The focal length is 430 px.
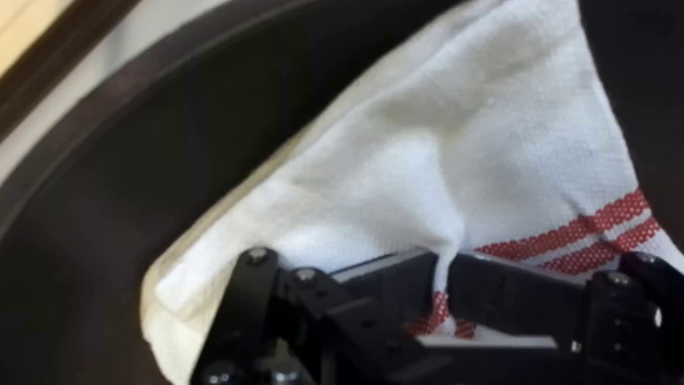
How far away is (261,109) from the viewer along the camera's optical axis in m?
0.135

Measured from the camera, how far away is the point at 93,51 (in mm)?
152

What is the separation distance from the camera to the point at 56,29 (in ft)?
0.437

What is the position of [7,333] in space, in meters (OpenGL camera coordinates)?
(-0.099, -0.042, -0.129)

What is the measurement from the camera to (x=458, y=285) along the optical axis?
143mm

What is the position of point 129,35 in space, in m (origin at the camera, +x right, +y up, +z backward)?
(-0.074, 0.054, -0.151)

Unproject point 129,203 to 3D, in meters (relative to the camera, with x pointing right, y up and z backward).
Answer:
(-0.066, -0.003, -0.134)

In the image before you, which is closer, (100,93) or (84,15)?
(100,93)

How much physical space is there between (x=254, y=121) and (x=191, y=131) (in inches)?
0.78

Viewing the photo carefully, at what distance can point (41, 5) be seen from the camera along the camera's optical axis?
12.8cm

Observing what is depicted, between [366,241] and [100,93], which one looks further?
[366,241]

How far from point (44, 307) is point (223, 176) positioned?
0.068 meters

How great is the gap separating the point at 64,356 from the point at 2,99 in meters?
0.088

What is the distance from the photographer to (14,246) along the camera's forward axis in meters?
0.116

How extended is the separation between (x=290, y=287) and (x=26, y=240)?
2.88 inches

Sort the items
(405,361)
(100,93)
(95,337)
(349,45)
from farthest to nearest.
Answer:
(95,337), (349,45), (100,93), (405,361)

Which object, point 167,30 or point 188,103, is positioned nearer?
point 188,103

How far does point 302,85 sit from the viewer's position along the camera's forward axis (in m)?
0.135

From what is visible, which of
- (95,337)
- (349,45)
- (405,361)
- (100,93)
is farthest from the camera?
(95,337)

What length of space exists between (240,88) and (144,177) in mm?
40

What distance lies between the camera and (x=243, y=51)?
0.116m

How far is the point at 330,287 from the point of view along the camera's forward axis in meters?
0.114
